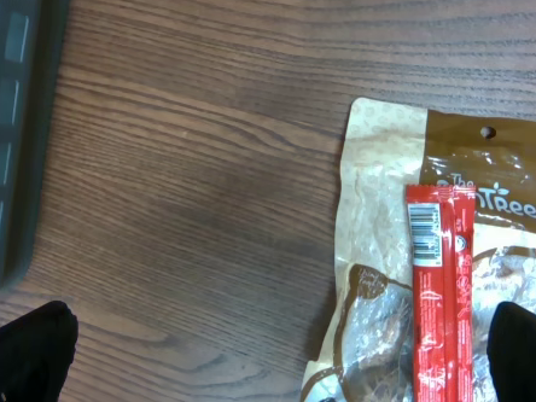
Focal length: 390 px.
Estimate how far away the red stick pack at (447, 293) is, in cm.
19.5
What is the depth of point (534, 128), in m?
0.220
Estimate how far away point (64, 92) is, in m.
0.272
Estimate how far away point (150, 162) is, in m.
0.266
